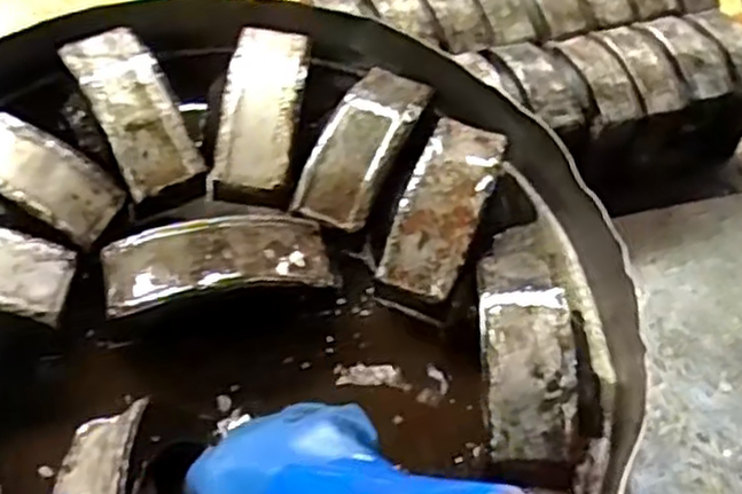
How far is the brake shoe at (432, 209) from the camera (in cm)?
66.0
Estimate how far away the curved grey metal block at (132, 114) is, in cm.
67.7
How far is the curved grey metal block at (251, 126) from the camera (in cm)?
69.9
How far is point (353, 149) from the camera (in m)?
0.668
